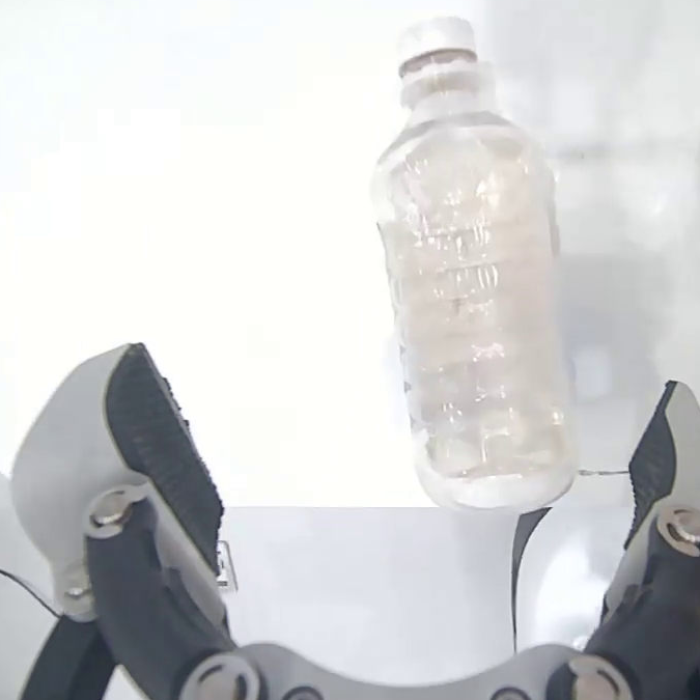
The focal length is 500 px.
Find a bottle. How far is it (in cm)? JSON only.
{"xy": [464, 188], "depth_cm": 18.2}
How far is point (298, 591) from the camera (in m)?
1.029
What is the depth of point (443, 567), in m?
0.991
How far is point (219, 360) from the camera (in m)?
0.257
